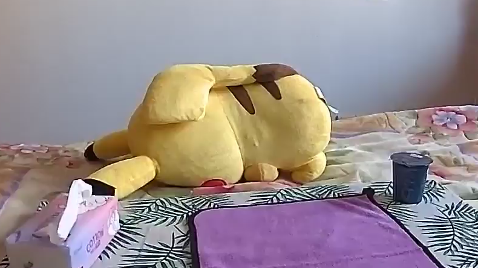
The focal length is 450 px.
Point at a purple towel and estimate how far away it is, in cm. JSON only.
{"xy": [304, 256], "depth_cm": 49.9}
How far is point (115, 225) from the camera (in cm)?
58.1
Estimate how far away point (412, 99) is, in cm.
177.7
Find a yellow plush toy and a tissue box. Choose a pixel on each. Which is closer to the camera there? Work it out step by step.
Yellow plush toy: pixel (225, 134), depth ≈ 78.1 cm
Tissue box: pixel (65, 241), depth ≈ 45.8 cm
Comparison: 45.8 < 78.1
Answer: tissue box
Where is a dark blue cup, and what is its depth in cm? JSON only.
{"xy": [408, 177], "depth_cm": 61.0}
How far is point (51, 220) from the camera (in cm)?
49.6
